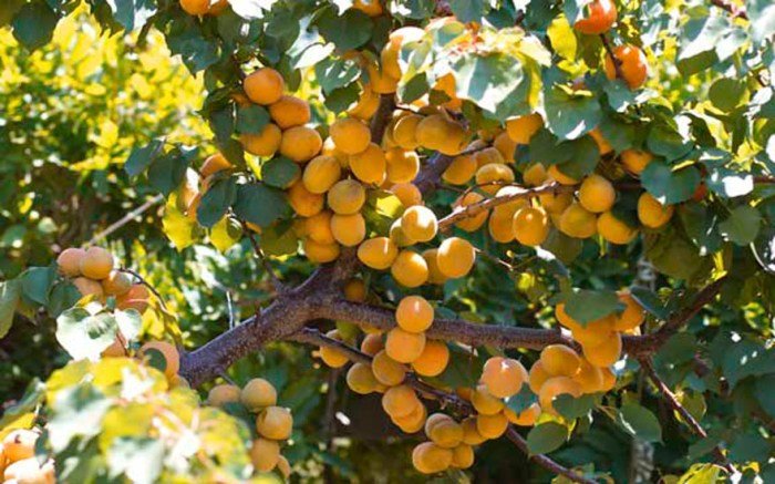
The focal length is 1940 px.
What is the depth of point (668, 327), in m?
1.963
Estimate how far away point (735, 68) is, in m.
1.822
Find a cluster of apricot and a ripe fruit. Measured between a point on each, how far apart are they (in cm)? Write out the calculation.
Cluster of apricot: at (265, 421), depth: about 196.4 cm
Ripe fruit: at (503, 377), depth: about 203.0 cm
Offset across the image: about 24.8 cm
Depth offset = 203.0 - 196.4 = 6.6 cm
Distance = sqrt(offset across the image^2 + depth offset^2) = sqrt(24.8^2 + 6.6^2) = 25.7 cm
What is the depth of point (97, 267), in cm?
205.6
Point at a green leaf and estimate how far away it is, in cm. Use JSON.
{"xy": [85, 332], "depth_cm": 187.7}
